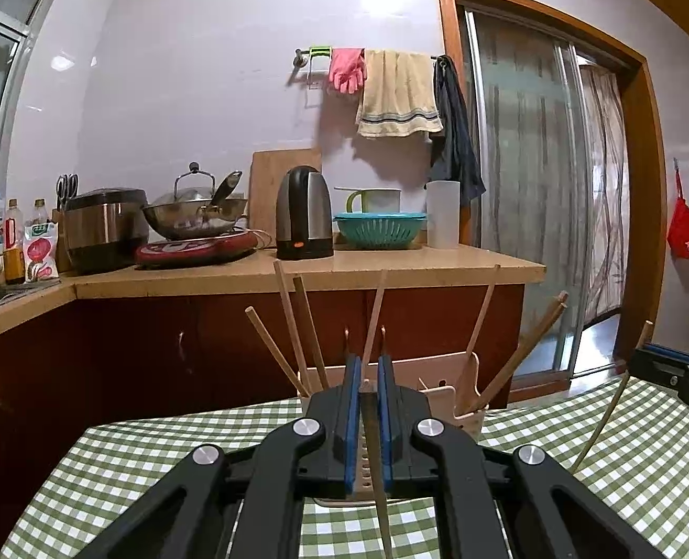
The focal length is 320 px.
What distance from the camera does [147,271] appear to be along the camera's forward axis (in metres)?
0.674

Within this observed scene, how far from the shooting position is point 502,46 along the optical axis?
1.252 metres

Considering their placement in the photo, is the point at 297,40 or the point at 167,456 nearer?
the point at 167,456

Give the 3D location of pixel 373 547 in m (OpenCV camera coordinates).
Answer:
(0.021, 0.249, 0.223)

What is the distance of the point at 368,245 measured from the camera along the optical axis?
93.7cm

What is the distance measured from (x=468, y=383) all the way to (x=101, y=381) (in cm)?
86.1

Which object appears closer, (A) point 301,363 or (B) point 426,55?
(A) point 301,363

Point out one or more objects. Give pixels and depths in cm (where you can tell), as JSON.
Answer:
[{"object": "chopstick", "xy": [382, 512]}, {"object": "pink holder", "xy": [443, 382]}, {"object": "checked tablecloth", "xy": [134, 471], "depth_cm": 29.5}]

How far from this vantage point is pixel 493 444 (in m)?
0.353

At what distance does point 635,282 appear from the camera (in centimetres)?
144.4

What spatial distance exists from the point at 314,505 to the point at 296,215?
0.604m

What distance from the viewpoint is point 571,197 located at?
1342mm

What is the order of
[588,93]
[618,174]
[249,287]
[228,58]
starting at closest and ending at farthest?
[249,287] < [228,58] < [588,93] < [618,174]

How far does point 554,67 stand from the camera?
48.41 inches

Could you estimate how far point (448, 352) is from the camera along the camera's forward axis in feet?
2.187

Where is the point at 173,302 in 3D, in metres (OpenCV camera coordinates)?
(-0.364, 0.047, 0.617)

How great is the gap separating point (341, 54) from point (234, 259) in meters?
0.803

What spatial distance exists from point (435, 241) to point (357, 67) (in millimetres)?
666
